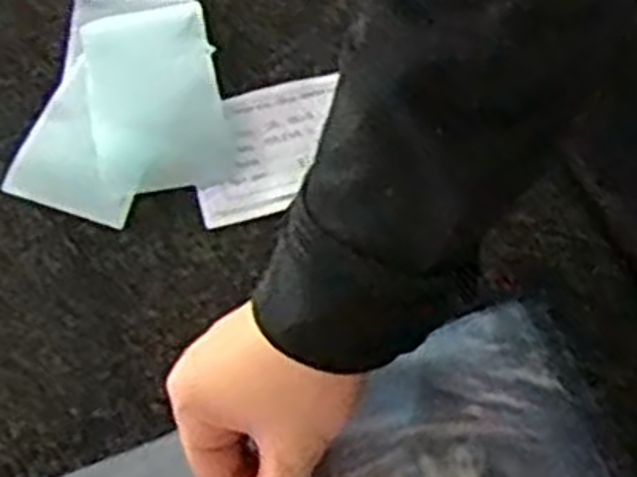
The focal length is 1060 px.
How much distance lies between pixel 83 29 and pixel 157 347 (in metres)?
0.17

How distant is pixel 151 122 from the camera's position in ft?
1.63

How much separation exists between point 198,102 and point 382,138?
0.20 m

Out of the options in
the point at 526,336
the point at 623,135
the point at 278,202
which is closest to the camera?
the point at 623,135

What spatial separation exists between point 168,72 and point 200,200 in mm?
73

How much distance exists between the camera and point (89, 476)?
1.396ft

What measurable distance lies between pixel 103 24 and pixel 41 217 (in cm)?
10.9

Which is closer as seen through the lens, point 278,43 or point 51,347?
point 51,347

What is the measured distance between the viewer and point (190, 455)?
38.5 centimetres

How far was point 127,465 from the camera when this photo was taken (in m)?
0.43

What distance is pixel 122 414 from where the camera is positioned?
44.0 centimetres

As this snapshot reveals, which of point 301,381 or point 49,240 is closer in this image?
point 301,381

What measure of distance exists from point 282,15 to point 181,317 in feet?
0.55

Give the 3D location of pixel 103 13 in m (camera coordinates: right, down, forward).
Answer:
(-0.106, -0.111, 0.531)

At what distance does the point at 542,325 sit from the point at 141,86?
21.9cm

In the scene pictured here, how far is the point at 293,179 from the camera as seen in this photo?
49.0 cm

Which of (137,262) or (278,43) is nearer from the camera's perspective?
(137,262)

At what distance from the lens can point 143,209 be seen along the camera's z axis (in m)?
0.48

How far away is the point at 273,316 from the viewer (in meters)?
0.35

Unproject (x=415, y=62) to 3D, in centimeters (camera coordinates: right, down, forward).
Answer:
(2.8, -5.1, 30.8)

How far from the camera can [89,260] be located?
0.47 m

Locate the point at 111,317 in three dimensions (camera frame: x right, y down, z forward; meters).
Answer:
(-0.087, 0.033, 0.459)

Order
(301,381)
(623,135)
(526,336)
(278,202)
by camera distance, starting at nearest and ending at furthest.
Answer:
(623,135)
(301,381)
(526,336)
(278,202)
